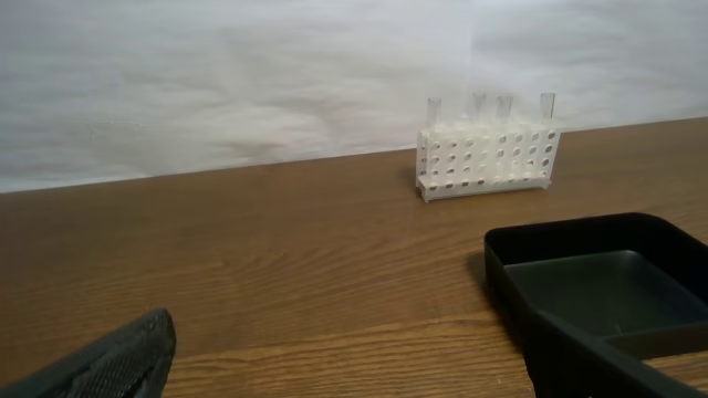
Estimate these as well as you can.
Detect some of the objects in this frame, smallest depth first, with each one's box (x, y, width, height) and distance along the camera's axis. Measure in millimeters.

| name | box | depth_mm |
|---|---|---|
| black plastic tray | [485, 213, 223, 185] | 325 |
| white test tube rack | [416, 93, 145, 109] | 470 |
| clear test tube | [426, 97, 15, 31] | 600 |
| clear test tube | [464, 92, 23, 30] | 618 |
| clear test tube | [540, 93, 15, 28] | 619 |
| clear test tube | [497, 94, 15, 29] | 623 |

